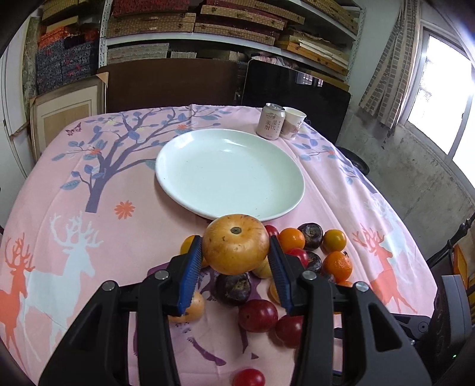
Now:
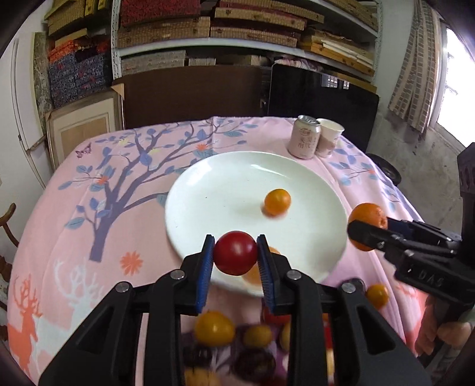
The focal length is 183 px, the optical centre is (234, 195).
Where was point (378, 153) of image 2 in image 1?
[346, 147]
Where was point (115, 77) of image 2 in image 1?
[100, 65]
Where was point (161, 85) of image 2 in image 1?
[144, 75]
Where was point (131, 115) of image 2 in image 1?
[113, 102]
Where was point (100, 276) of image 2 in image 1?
[95, 223]
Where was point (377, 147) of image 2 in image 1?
[346, 141]
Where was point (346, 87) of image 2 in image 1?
[320, 84]
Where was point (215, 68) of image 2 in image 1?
[195, 61]
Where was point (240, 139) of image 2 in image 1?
[215, 121]
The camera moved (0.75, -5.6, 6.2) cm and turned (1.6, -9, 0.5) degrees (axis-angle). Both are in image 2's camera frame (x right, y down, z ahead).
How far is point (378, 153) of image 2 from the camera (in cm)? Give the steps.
Match in image 1: (346, 147)
Lens distortion: too large to triangulate
Depth ≈ 121.3 cm
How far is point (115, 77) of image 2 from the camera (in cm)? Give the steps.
Match in image 1: (100, 65)
Lens distortion: too large to triangulate
Depth ≈ 74.0 cm
